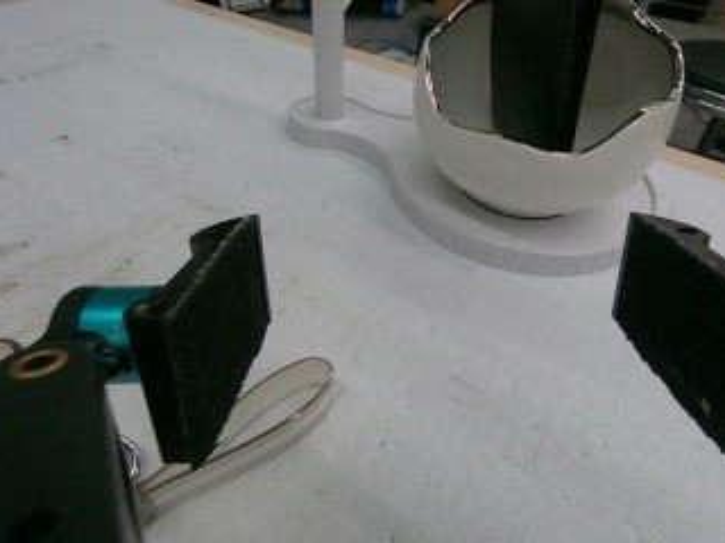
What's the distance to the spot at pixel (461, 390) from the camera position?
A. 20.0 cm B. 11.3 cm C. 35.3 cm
A. 20.0 cm

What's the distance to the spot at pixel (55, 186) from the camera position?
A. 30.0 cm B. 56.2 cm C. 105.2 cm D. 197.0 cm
A. 30.0 cm

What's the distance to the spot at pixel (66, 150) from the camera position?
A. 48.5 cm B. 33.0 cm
B. 33.0 cm

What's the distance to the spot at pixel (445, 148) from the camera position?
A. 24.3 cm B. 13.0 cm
A. 24.3 cm

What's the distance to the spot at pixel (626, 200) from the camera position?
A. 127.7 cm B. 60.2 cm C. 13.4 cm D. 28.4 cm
D. 28.4 cm

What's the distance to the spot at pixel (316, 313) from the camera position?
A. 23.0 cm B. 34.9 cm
A. 23.0 cm

